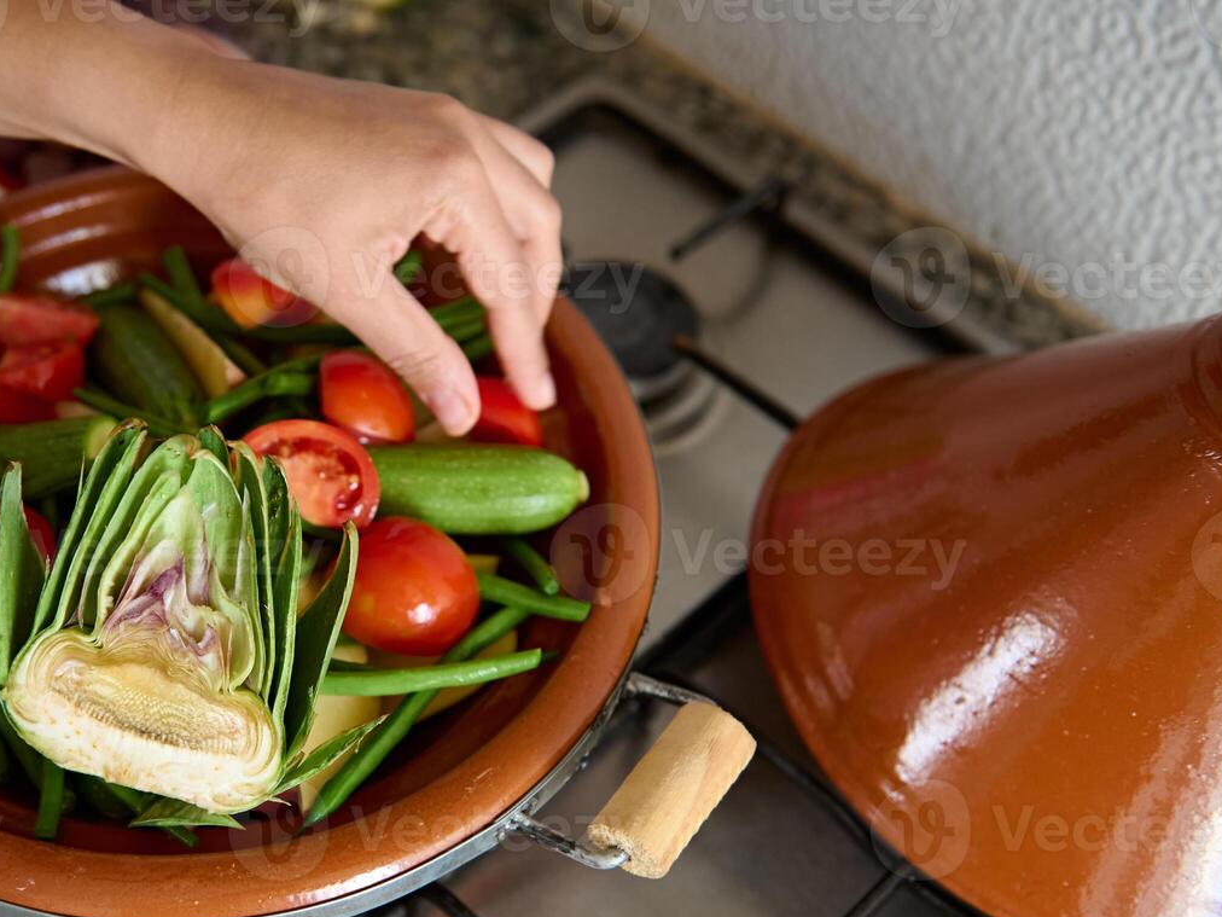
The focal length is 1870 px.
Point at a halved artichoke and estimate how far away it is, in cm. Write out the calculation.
Location: (167, 627)
Edges: (121, 428), (214, 819)
Span in pixels = sqrt((214 - 121)^2 + (819 - 428)^2) = 402 px
Physical span ≈ 11.4 cm
Distance from the camera = focal length * physical span / span in pixels = 1870 * 11.4 / 402 = 53.0 cm
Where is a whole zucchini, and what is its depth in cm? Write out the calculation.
Location: (478, 487)
Edges: (377, 474), (585, 495)
Span in pixels = sqrt((585 - 377)^2 + (495 - 474)^2) = 209 px
Physical span ≈ 6.7 cm
Distance from the camera = focal length * physical span / span in pixels = 1870 * 6.7 / 209 = 59.9 cm
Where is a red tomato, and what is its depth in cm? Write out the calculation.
Location: (411, 590)
Edges: (399, 518), (423, 654)
Span in pixels = sqrt((423 - 399)^2 + (654 - 518)^2) = 138 px
Physical span ≈ 4.2 cm
Distance from the camera = focal length * physical span / span in pixels = 1870 * 4.2 / 138 = 56.9 cm
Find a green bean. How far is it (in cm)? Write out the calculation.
Location: (403, 720)
Edges: (304, 826), (511, 608)
Span in pixels = sqrt((511 - 304)^2 + (826 - 608)^2) = 301 px
Physical span ≈ 9.2 cm
Distance from the camera = focal length * physical span / span in pixels = 1870 * 9.2 / 301 = 57.2 cm
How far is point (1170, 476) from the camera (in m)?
0.523
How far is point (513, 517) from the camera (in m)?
0.602
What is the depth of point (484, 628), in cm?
58.5
